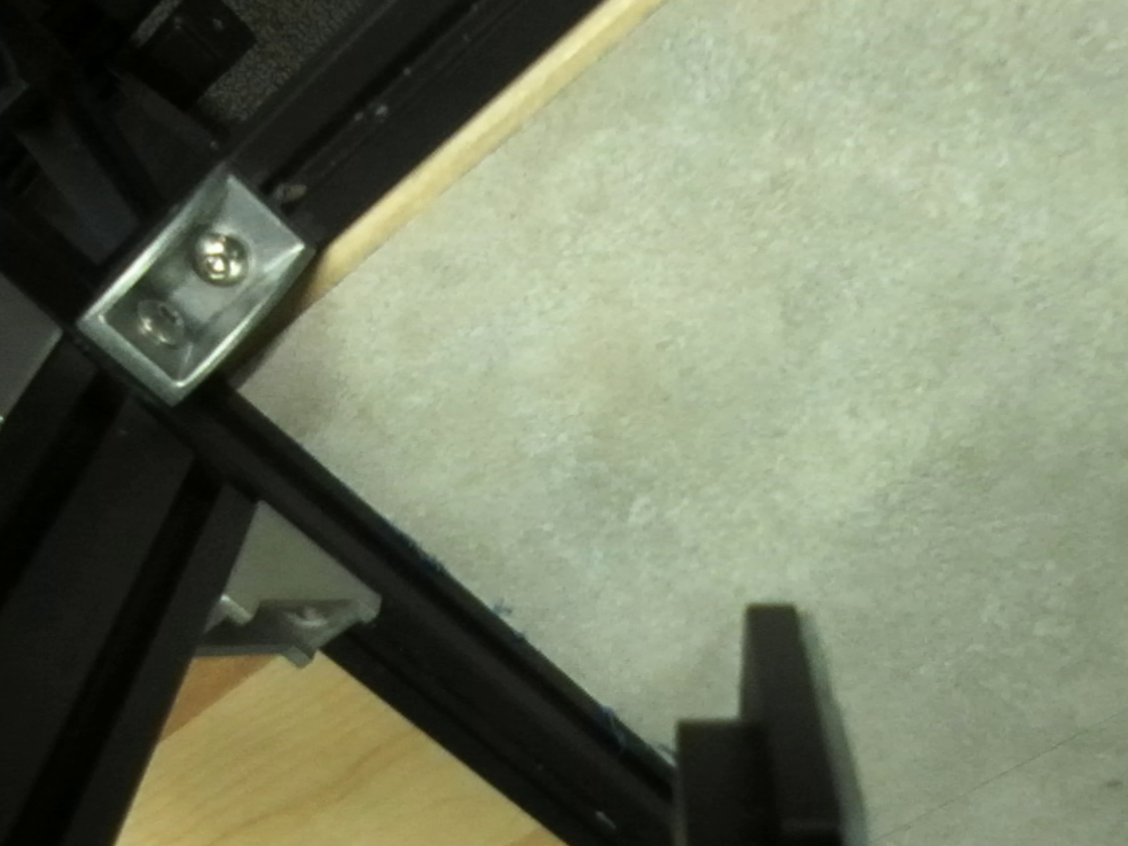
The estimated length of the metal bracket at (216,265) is 34 mm.
